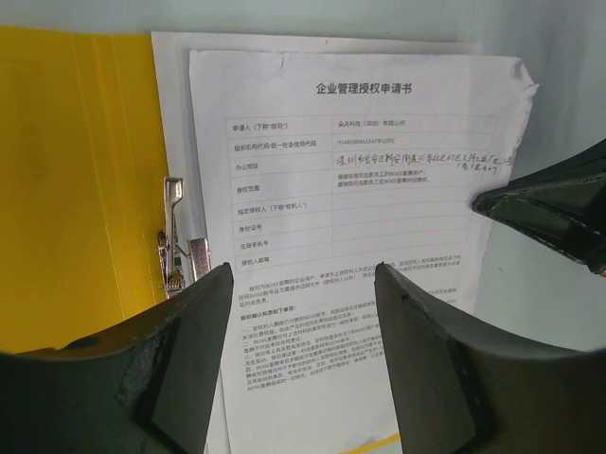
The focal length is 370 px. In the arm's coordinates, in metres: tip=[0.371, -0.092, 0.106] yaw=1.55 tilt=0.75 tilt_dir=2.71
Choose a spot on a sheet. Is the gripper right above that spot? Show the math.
Sheet: pixel (346, 163)
Going straight down, the gripper lands at: (252, 228)
Offset right in the image ~ 0.066 m
Offset up in the image ~ 0.040 m
Image right, in the arm's axes = (cos(yaw), sin(yaw)) = (cos(1.55), sin(1.55)) = (0.021, 1.000)
Image up, in the arm's axes = (-sin(yaw), cos(yaw)) = (-1.000, 0.021)
Move = offset right * image right + offset up * image up = 0.066 * (0.021, 1.000) + 0.040 * (-1.000, 0.021) = (-0.039, 0.067) m
Target = tip + move = (0.371, -0.092) + (-0.039, 0.067) = (0.332, -0.025) m
Length of the move = sqrt((-0.039)**2 + 0.067**2) = 0.078 m
Lined up (within 0.02 m)? 0.078 >= 0.02, so no
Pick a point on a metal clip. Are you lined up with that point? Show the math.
Metal clip: pixel (169, 251)
Going straight down, the gripper lands at: (252, 228)
Offset right in the image ~ -0.052 m
Offset up in the image ~ -0.008 m
Image right, in the arm's axes = (cos(yaw), sin(yaw)) = (cos(1.55), sin(1.55)) = (0.021, 1.000)
Image up, in the arm's axes = (-sin(yaw), cos(yaw)) = (-1.000, 0.021)
Move = offset right * image right + offset up * image up = -0.052 * (0.021, 1.000) + (-0.008) * (-1.000, 0.021) = (0.007, -0.052) m
Target = tip + move = (0.371, -0.092) + (0.007, -0.052) = (0.378, -0.144) m
Length of the move = sqrt(0.007**2 + (-0.052)**2) = 0.052 m
Lined up (within 0.02 m)? 0.052 >= 0.02, so no
